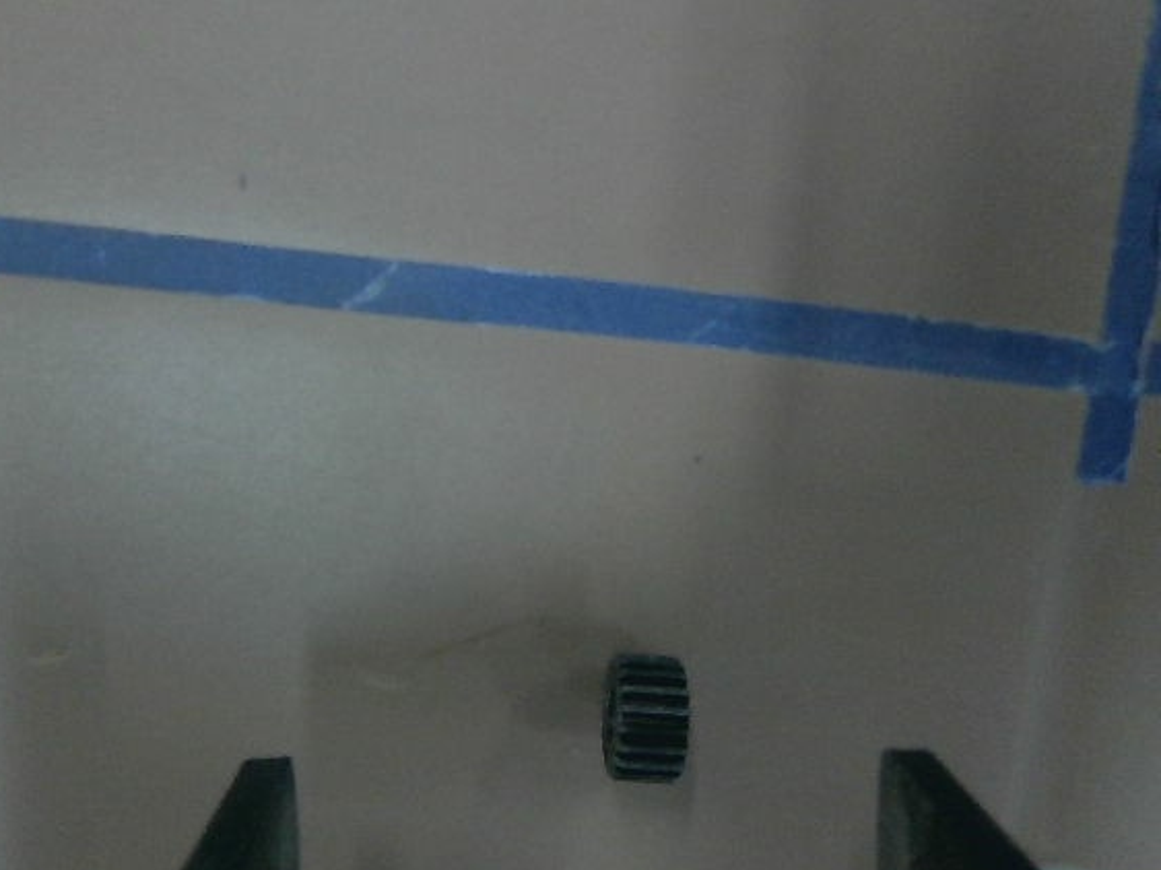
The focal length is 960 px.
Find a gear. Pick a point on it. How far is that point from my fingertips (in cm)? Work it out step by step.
Where the fingertips would meet: at (580, 773), depth ~ 16.0 cm
Gear: at (646, 716), depth ~ 16.8 cm
Forward = object depth - fingertip depth = 16.8 - 16.0 = 0.8 cm
Right of the fingertips ~ 1.2 cm
Down from the fingertips ~ -0.7 cm
Straight-line distance = sqrt(forward**2 + right**2 + down**2) = sqrt(0.8**2 + 1.2**2 + (-0.7)**2) = 1.6 cm
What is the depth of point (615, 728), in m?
0.170
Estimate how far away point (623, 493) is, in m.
0.177
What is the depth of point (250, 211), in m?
0.170
